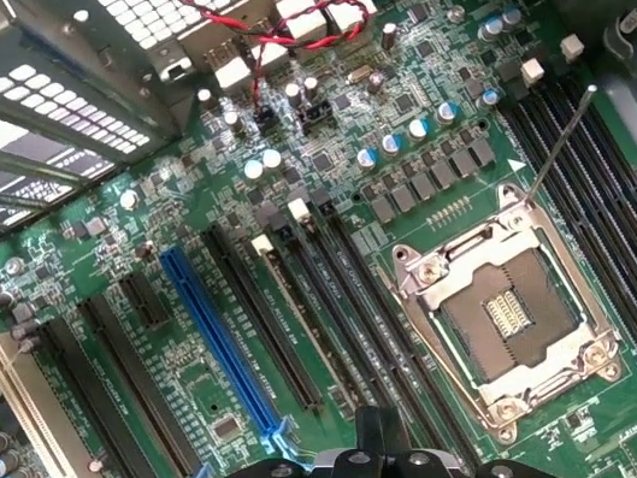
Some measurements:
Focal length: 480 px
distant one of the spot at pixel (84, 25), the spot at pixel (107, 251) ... the spot at pixel (107, 251)
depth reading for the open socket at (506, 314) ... 21.1 cm
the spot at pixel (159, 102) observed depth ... 20.8 cm
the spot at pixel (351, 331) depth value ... 21.0 cm
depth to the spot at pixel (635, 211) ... 20.9 cm
